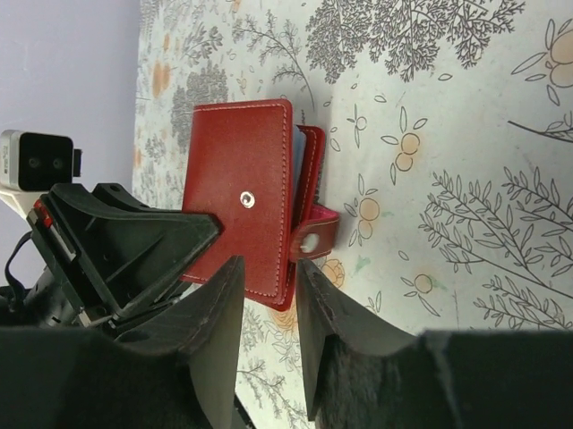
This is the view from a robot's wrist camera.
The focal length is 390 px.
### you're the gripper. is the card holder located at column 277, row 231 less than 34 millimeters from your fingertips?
no

